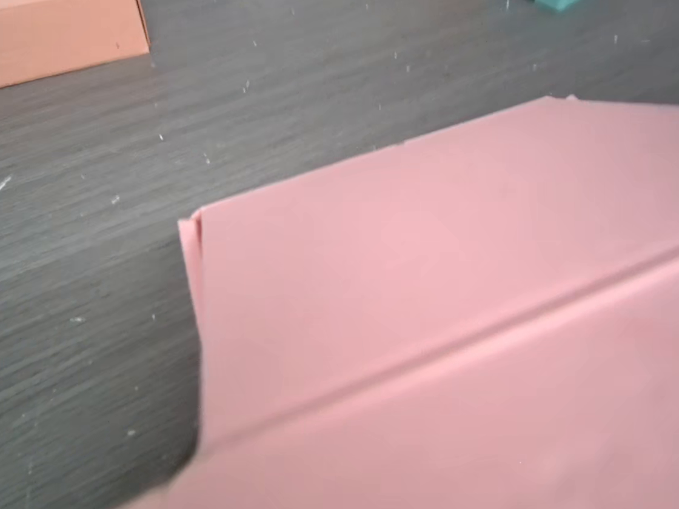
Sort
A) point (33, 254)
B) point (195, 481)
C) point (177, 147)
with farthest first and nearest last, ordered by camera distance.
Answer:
point (177, 147)
point (33, 254)
point (195, 481)

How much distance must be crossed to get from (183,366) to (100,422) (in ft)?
0.103

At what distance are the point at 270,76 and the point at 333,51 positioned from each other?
4.6 centimetres

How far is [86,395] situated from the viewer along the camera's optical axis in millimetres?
143

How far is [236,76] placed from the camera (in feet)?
0.777

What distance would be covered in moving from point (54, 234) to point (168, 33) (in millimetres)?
156

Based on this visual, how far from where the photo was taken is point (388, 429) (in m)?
0.129

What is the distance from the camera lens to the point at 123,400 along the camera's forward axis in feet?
0.469

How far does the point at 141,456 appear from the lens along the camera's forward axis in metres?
0.135

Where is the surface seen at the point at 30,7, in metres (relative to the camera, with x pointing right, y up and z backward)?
(-0.169, 0.126, -0.196)

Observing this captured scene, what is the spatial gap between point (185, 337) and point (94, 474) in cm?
4.9

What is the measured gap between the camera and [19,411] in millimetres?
138

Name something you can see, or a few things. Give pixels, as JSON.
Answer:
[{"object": "pink box", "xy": [522, 343]}]

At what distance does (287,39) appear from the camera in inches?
10.16

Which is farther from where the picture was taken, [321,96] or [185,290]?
[321,96]

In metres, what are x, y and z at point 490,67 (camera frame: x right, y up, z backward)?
(0.092, 0.109, -0.255)

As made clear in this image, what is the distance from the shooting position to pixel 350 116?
0.225 metres

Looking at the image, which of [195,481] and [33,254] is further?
[33,254]
